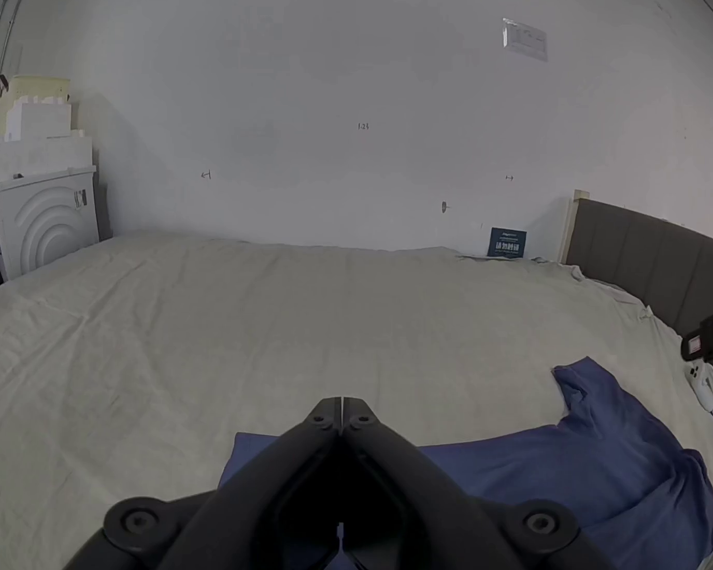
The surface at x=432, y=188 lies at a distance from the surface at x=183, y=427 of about 107.9 centimeters.
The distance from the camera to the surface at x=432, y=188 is 107.2 centimeters.
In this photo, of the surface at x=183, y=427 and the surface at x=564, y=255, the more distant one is the surface at x=564, y=255.
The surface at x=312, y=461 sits 7.4 centimeters from the camera.
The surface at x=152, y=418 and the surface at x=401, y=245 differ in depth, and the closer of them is the surface at x=152, y=418.
